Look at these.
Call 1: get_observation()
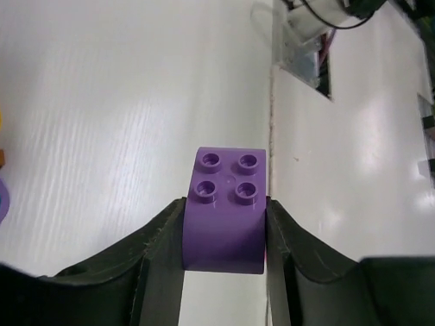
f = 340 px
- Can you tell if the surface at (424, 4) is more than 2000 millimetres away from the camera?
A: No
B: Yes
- A
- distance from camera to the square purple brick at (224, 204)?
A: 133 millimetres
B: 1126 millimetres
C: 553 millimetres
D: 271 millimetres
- A
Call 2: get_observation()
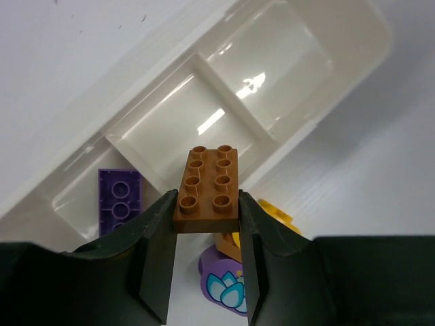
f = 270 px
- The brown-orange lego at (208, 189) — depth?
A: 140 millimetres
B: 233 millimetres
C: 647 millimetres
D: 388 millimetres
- A
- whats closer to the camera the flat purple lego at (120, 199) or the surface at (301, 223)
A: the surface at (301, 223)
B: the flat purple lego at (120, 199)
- B
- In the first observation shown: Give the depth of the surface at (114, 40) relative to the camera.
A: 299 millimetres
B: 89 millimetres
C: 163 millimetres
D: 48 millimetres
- A
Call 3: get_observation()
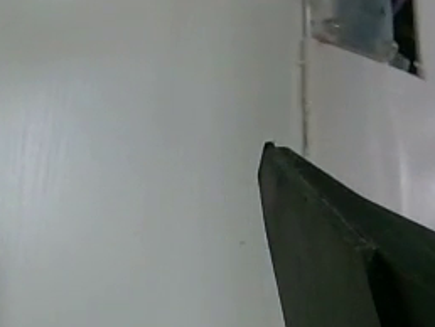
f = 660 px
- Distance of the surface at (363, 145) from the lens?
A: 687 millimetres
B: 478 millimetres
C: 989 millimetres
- B
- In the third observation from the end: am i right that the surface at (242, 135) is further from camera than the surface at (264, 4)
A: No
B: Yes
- A
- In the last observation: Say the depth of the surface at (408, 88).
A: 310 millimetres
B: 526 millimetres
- B
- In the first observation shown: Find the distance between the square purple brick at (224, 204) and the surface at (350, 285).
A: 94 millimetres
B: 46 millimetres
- A
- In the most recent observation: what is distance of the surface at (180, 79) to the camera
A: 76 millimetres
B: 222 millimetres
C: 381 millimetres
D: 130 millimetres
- C
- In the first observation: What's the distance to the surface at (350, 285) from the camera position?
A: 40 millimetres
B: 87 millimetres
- A
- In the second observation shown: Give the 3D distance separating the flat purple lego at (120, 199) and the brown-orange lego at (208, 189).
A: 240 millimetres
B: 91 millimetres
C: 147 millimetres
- B
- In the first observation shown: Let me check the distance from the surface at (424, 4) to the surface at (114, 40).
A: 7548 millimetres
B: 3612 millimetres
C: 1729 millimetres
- C
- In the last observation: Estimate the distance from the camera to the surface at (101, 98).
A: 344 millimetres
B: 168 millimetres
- A
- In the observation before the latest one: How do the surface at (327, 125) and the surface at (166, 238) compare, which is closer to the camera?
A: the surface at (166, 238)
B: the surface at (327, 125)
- A
